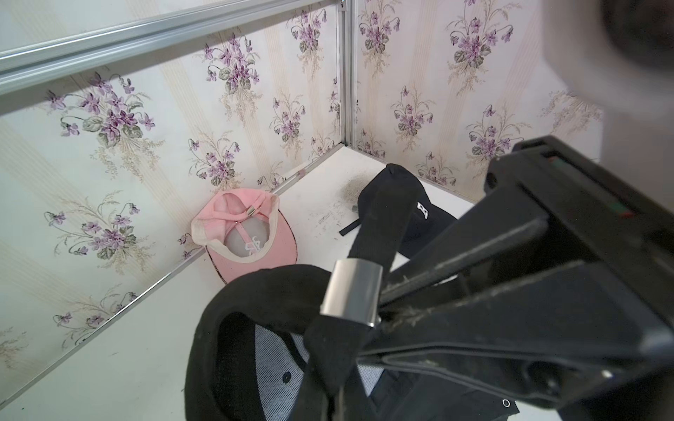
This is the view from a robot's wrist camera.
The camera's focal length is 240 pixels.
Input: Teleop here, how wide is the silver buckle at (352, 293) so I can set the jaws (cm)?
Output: 1.8
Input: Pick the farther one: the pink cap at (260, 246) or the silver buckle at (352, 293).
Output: pink cap
